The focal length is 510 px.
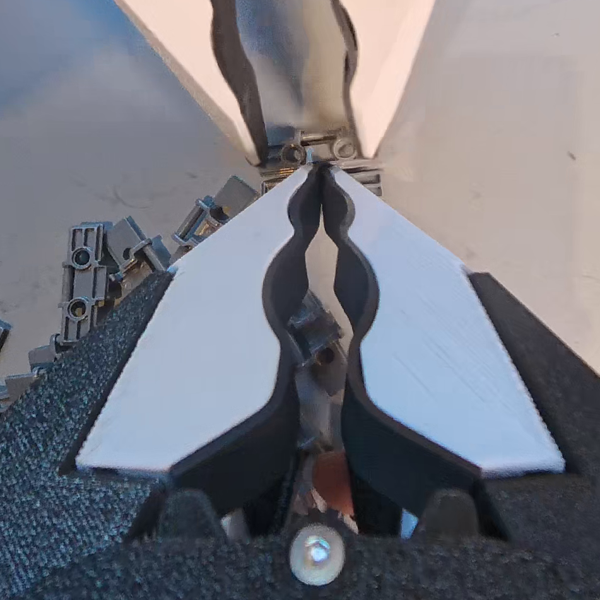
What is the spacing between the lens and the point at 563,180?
145 mm

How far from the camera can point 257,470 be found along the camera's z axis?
77 millimetres

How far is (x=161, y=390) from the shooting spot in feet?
0.252

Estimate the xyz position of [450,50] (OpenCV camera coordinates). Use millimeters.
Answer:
(47, -79, 147)

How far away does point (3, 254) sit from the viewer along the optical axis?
0.178 meters

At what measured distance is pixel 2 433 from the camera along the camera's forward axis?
0.073 metres

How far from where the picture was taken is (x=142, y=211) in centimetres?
16.9

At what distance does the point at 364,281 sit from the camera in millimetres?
97

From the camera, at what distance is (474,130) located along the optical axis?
0.486ft

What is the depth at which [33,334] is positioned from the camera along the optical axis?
17.8cm
